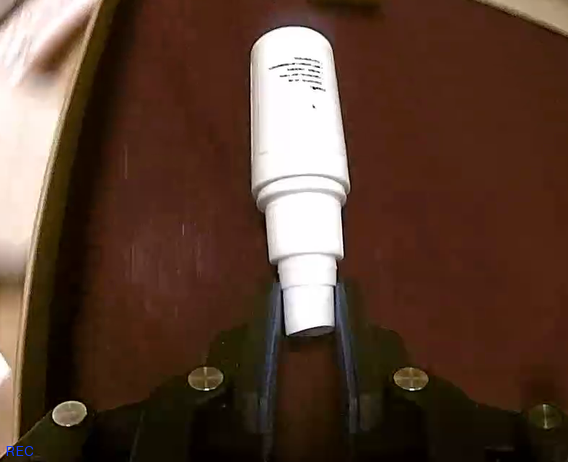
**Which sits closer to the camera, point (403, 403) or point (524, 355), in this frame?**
Going with point (403, 403).

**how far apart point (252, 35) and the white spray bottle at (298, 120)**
Approximately 6.0 centimetres.

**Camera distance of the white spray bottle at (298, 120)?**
Roughly 12.9 centimetres from the viewpoint.

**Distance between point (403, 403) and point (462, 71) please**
Best guess: 15.5 centimetres.

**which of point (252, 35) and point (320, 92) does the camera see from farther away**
My answer is point (252, 35).

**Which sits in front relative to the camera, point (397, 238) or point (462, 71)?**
Closer: point (397, 238)

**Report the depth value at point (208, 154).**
About 14.6 centimetres from the camera.

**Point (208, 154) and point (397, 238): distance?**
Roughly 7.0 centimetres in a straight line.

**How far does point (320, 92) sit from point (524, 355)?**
My estimate is 11.8 centimetres.

